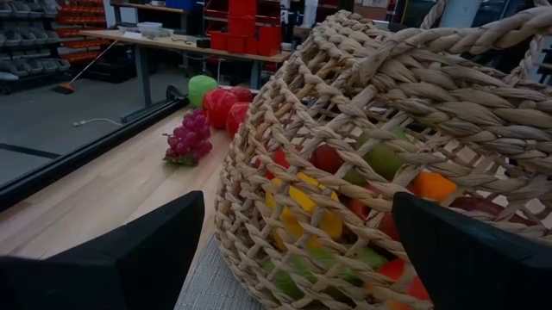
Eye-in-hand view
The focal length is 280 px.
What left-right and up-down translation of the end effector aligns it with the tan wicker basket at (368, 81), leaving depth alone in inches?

1.4 inches right, 1.7 inches up

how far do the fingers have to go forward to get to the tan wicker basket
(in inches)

2.1 inches

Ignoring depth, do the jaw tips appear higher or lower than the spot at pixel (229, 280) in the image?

higher

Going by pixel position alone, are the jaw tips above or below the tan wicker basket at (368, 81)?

below

